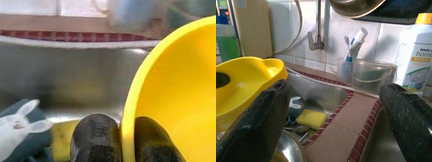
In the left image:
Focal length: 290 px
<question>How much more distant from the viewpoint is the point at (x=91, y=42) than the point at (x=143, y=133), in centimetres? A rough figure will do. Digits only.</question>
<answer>34</answer>
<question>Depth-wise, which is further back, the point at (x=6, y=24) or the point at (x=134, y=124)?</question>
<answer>point at (x=6, y=24)</answer>
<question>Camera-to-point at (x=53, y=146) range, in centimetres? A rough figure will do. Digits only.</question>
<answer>42</answer>
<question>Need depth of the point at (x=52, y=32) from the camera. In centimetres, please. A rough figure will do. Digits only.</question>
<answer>44</answer>
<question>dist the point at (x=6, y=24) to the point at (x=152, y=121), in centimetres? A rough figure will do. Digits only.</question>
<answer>40</answer>
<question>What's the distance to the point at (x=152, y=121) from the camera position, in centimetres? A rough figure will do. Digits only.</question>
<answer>9</answer>
